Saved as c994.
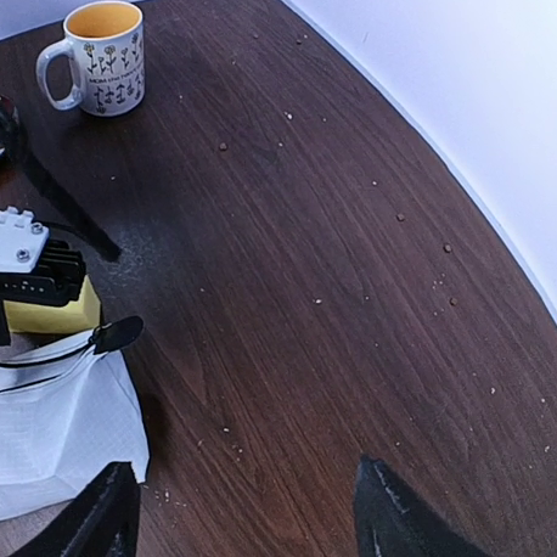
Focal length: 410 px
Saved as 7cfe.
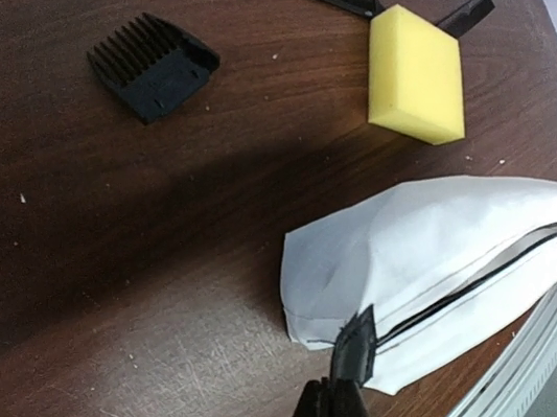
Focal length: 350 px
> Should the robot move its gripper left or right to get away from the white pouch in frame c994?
right
